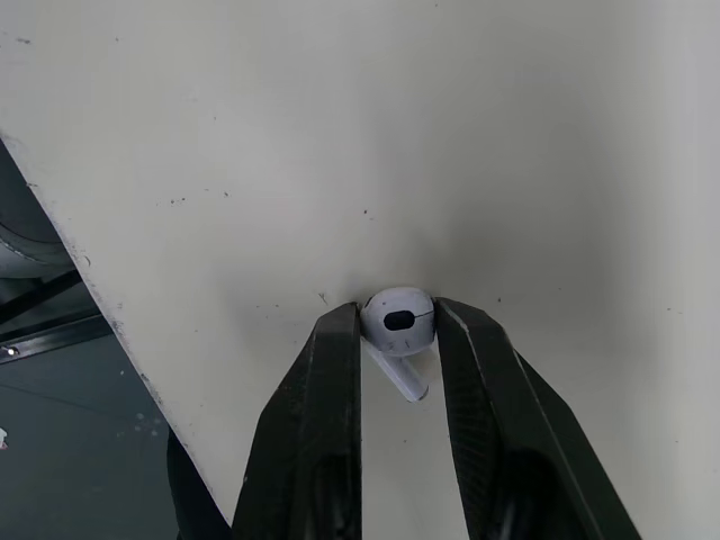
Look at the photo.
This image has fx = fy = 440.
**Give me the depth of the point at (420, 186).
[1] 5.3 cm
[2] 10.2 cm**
2

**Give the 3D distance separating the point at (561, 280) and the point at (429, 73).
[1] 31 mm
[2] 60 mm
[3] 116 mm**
2

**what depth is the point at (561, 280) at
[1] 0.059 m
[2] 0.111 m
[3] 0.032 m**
2

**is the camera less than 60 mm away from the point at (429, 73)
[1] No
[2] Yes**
1

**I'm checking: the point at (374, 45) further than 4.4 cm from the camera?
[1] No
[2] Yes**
2

